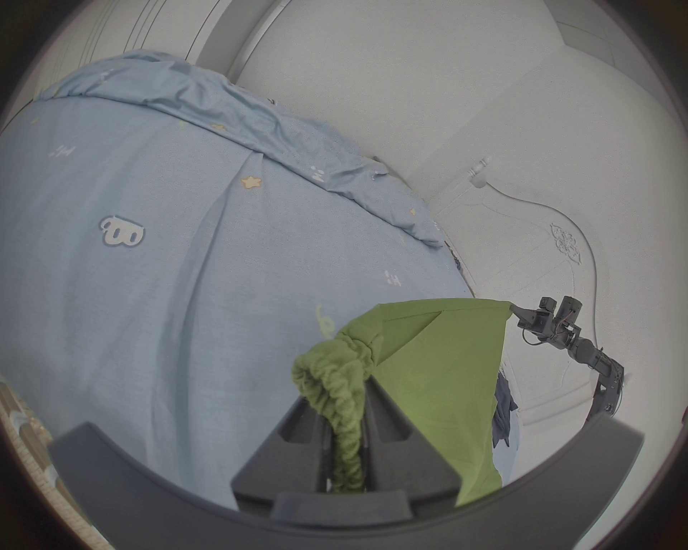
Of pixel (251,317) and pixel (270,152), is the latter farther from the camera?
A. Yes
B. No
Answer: A.
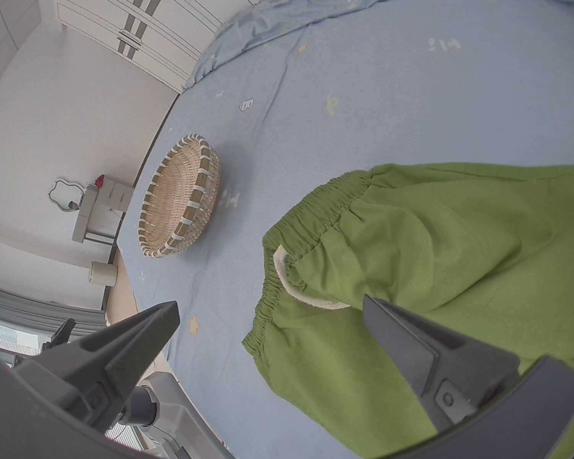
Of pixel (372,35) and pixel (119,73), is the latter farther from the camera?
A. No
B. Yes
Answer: B.
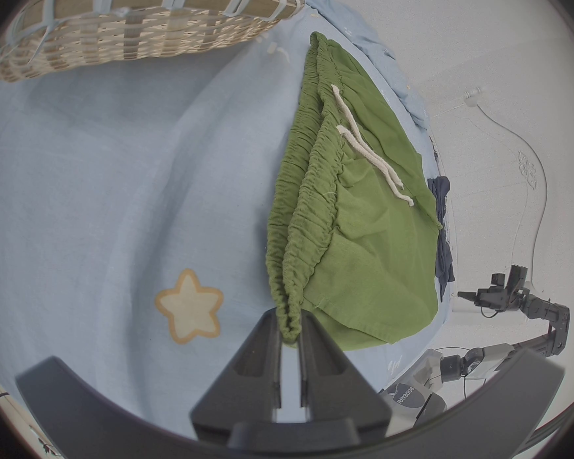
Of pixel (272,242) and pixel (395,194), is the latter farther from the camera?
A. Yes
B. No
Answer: A.
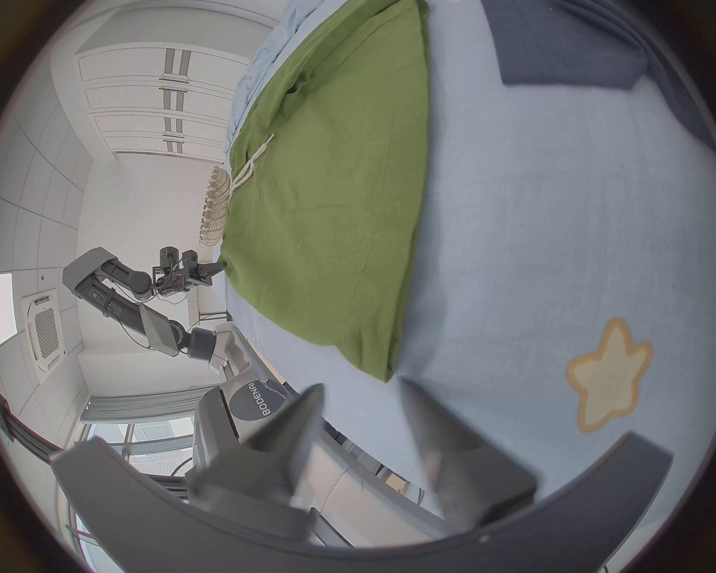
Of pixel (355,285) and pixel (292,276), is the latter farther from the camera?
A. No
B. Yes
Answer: B.
